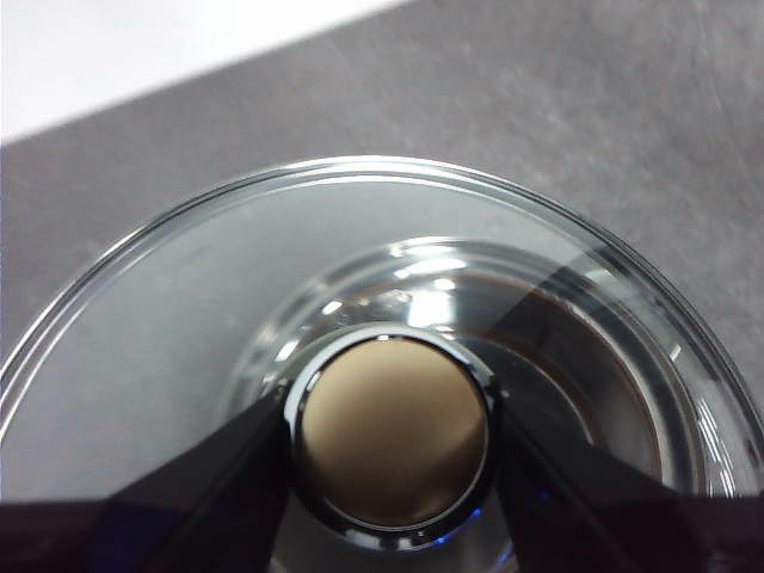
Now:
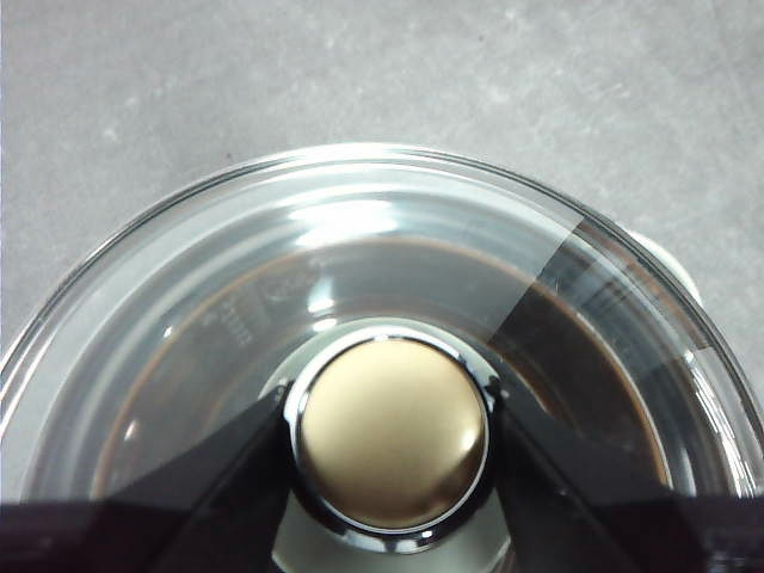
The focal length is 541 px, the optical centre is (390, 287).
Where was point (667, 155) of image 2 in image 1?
[683, 222]
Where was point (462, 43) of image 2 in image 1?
[511, 137]
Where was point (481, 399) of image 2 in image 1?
moved
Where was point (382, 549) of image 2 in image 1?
moved
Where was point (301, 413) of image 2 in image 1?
moved
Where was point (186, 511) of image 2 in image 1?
on the gripper
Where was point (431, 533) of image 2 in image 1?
moved
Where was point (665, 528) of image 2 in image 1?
on the gripper
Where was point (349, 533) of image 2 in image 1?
moved
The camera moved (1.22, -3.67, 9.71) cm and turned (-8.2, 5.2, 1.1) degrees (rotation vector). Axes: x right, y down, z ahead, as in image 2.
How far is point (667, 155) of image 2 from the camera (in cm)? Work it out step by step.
Same point in image 1: (683, 222)
Lens distortion: small
With the camera's turn undone = (683, 222) rotated by (8.2, -5.2, -1.1) degrees = (627, 141)
Disparity in x = 627 - 667 = -40 px
Pixels from centre = 627 - 390 = 237 px
Depth = (focal length * move right - pixels from centre * move ahead) / disparity = (541 * 1.22 - 237 * 9.71) / (-40) = (660.02 - 2301.27) / (-40) = -1641.25 / (-40) = 41.0 cm
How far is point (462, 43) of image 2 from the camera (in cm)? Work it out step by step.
Same point in image 1: (511, 137)
Lens distortion: small
With the camera's turn undone = (511, 137) rotated by (8.2, -5.2, -1.1) degrees = (461, 51)
Disparity in y = 51 - 43 = 8 px, too small to triangulate
Depth by eye: about 44.3 cm
